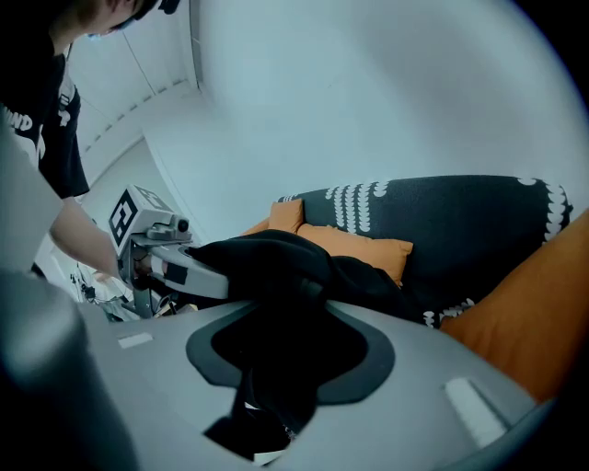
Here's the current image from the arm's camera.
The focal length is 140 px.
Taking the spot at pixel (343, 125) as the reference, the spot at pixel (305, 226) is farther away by 45.2 cm.
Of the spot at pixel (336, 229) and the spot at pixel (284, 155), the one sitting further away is the spot at pixel (284, 155).
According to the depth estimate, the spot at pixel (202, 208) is 179.3 cm from the camera.
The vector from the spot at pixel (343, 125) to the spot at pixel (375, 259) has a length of 48.9 cm.
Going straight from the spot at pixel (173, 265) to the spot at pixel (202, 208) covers 208.9 cm.
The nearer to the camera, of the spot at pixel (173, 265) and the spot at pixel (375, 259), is the spot at pixel (173, 265).
